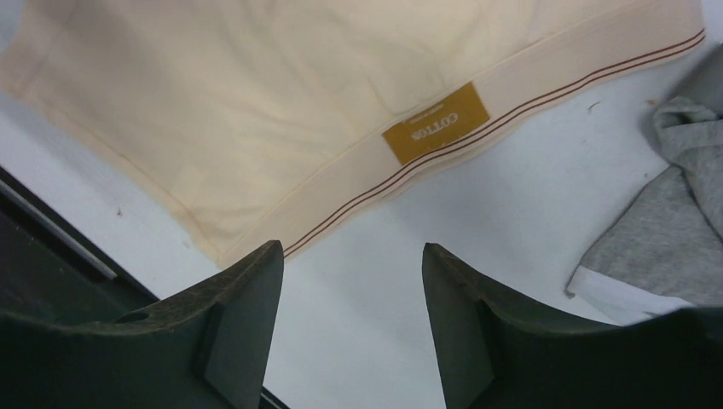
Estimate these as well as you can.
From where this photo was taken, how far away is the spot at (372,80)? -> approximately 20.7 cm
Please tell me the depth of the cream waistband at (580,72) as seen from the camera. -> approximately 19.5 cm
Which of the tan woven label at (435,123) and the spot at (124,297) is the camera farther from? -> the spot at (124,297)
Any idea how far the tan woven label at (435,123) is from the cream waistband at (580,72)? -> approximately 8.0 cm
Tell me the distance from the viewpoint to the spot at (395,70). -> approximately 20.4 cm
How far from the camera would you say the spot at (420,376) is? -> approximately 29.2 cm
